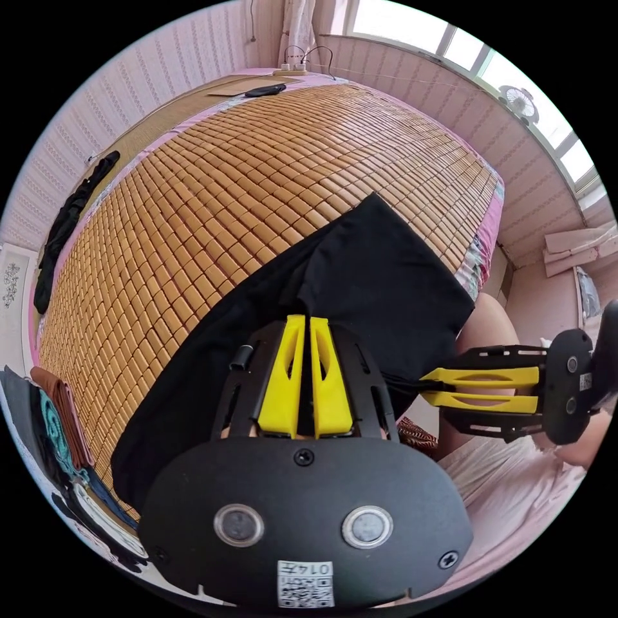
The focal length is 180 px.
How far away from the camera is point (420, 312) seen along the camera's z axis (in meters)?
0.25

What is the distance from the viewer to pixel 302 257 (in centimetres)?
23.8

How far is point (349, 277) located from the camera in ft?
0.80

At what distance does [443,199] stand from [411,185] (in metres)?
0.09

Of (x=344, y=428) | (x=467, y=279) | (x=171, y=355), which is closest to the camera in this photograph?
(x=344, y=428)

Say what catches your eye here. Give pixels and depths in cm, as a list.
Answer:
- black pants [360,283]: 24.3 cm
- bamboo mat [212,193]: 26.9 cm

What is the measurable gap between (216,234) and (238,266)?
0.08 m

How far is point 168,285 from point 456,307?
48.8 centimetres

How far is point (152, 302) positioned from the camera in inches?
9.10

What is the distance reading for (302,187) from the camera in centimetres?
27.4

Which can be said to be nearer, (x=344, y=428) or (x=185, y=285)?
(x=344, y=428)

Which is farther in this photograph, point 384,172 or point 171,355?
point 384,172

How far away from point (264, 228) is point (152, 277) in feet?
0.71

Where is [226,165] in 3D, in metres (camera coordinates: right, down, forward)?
(-0.183, -0.313, 0.279)

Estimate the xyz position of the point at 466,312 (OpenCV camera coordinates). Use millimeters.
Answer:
(270, -2, 250)

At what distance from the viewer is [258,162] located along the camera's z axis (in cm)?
28.2

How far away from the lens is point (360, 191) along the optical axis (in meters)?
0.28

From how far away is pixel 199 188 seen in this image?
0.880ft
